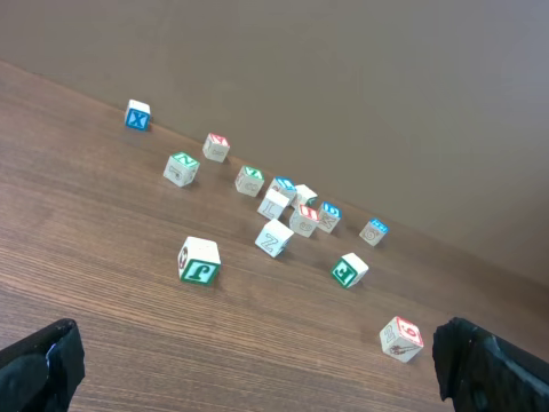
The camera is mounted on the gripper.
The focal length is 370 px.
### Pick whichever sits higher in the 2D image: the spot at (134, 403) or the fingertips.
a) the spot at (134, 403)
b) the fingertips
b

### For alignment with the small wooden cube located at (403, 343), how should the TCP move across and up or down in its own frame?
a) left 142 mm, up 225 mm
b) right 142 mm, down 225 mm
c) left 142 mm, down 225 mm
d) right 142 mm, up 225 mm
b

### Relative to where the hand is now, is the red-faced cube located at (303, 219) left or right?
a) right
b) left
a

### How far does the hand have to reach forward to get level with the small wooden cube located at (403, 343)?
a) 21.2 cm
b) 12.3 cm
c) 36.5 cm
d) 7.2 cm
a

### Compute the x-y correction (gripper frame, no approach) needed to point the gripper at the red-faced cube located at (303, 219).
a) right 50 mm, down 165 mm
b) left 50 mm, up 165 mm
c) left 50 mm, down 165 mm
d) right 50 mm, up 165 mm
a

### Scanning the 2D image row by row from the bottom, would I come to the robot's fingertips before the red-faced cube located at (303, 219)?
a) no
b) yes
b

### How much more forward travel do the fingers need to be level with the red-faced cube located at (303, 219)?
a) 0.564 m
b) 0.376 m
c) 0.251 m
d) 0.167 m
b

